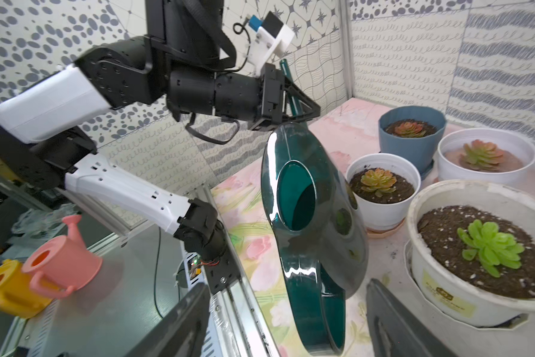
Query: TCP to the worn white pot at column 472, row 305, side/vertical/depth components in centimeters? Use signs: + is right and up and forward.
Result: 22.6, -15.2, 9.2
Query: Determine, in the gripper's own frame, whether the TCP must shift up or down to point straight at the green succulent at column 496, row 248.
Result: down
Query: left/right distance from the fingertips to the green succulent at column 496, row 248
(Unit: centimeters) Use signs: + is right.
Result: 25.9
